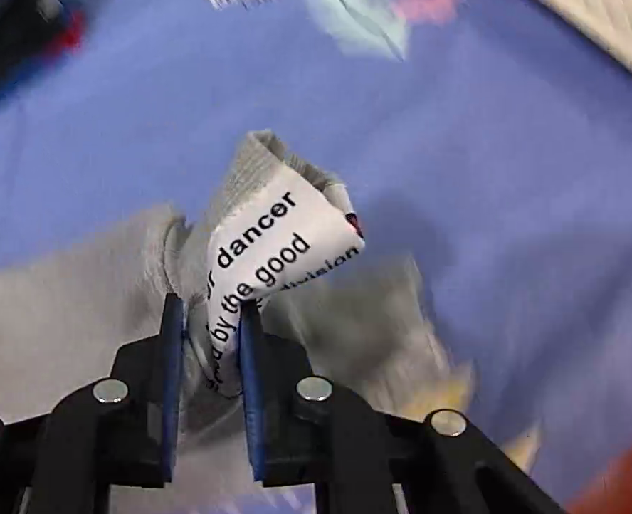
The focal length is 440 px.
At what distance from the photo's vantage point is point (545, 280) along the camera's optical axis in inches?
8.24

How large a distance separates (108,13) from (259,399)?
0.604 metres

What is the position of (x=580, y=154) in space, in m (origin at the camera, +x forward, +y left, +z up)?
(0.246, -0.179, 0.057)

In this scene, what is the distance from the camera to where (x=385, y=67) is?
0.341 metres

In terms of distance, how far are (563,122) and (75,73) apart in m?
0.521

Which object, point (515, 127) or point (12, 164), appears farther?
point (12, 164)

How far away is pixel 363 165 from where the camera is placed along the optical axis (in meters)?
0.285

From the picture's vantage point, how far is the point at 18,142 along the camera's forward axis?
0.403 m

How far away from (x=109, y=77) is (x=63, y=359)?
0.340 m

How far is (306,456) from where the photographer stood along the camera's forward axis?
72 millimetres

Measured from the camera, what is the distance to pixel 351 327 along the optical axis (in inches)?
8.47

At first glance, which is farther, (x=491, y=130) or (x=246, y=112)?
(x=246, y=112)

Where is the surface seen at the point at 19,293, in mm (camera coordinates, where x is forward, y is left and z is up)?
(258, 205, -32)

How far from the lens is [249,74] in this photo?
37.5cm

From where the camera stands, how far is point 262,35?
1.340ft

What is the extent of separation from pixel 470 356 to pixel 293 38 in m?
0.339

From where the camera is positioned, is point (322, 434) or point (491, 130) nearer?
point (322, 434)

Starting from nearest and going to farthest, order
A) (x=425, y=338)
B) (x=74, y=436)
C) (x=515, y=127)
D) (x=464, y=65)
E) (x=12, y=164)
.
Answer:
(x=74, y=436) → (x=425, y=338) → (x=515, y=127) → (x=464, y=65) → (x=12, y=164)

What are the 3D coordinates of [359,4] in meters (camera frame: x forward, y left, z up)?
(0.407, -0.058, 0.259)

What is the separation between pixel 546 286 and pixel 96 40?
55.8cm

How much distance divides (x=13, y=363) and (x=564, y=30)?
0.515 meters

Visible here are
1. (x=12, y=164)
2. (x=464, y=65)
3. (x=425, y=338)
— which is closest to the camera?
(x=425, y=338)

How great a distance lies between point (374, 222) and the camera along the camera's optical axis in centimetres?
25.8
